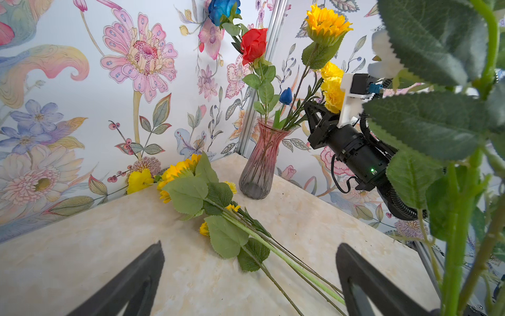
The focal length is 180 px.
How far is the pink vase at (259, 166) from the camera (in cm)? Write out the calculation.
True size ≈ 20.7 cm
Edge pixels: (249, 197), (273, 128)
Apparent size = sqrt((273 - 249)^2 + (197 - 128)^2) = 73 px
Depth = focal length * true size / apparent size = 180 * 20.7 / 73 = 51.0 cm
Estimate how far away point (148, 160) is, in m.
0.452
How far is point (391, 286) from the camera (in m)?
0.065
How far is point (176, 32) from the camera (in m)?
0.388
